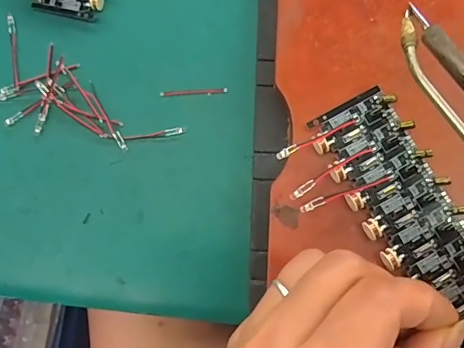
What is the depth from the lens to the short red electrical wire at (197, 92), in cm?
26.8
